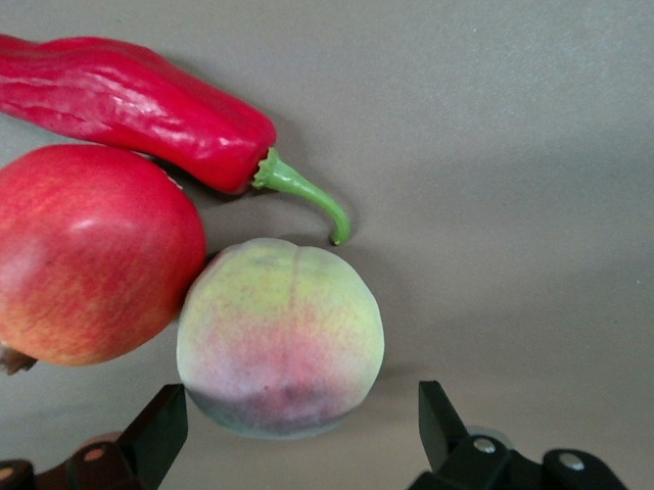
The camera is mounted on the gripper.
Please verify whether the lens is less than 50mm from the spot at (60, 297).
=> no
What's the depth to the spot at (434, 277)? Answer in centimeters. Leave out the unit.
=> 18.2
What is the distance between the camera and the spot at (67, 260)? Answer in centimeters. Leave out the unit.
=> 11.0
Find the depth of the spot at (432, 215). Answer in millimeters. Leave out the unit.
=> 177
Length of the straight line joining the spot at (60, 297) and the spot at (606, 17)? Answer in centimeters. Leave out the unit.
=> 22.4
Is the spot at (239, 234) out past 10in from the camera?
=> no
